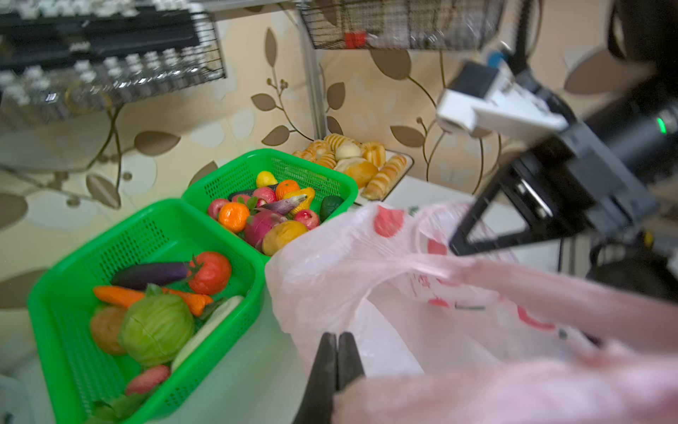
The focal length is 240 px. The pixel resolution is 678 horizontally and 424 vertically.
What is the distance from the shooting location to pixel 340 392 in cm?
6.6

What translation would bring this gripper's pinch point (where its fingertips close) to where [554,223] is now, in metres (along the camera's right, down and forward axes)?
(0.153, -0.044, 0.072)

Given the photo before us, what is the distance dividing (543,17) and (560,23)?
0.094 feet

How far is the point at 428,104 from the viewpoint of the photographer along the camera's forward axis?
2.016 ft

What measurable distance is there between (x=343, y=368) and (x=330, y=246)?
148 mm

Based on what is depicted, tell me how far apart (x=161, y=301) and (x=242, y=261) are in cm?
12.1

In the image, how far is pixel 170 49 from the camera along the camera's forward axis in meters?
0.335

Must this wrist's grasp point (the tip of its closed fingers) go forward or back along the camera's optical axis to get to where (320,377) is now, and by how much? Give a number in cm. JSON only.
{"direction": "back", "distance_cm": 2.5}

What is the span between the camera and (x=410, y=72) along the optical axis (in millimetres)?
599

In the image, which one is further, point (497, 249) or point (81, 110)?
point (81, 110)

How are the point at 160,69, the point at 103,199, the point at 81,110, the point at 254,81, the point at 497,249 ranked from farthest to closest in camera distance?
the point at 254,81 > the point at 103,199 > the point at 160,69 > the point at 81,110 > the point at 497,249

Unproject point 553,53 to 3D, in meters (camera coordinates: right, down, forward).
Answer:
(0.393, -0.271, 0.431)

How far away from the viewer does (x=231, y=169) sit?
63.1 centimetres

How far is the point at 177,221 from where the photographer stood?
536 mm

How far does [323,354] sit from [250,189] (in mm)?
614

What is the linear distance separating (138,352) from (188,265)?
13.6 centimetres

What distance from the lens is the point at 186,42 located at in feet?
1.132

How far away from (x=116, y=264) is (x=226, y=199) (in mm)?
256

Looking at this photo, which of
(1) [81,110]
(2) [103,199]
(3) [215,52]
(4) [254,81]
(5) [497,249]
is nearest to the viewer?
(5) [497,249]

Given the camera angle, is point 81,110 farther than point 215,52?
No

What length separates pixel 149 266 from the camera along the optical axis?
45.7 centimetres

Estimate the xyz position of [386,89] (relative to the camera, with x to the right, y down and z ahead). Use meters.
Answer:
(0.133, -0.320, 0.662)

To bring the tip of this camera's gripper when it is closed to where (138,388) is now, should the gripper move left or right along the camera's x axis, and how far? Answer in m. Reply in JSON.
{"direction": "left", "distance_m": 0.262}

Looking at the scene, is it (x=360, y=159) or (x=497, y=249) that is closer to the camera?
(x=497, y=249)

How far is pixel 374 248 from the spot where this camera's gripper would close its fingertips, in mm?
127

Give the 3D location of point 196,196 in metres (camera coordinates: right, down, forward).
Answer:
(-0.341, -0.035, 0.567)

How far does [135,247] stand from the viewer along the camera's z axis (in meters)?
0.508
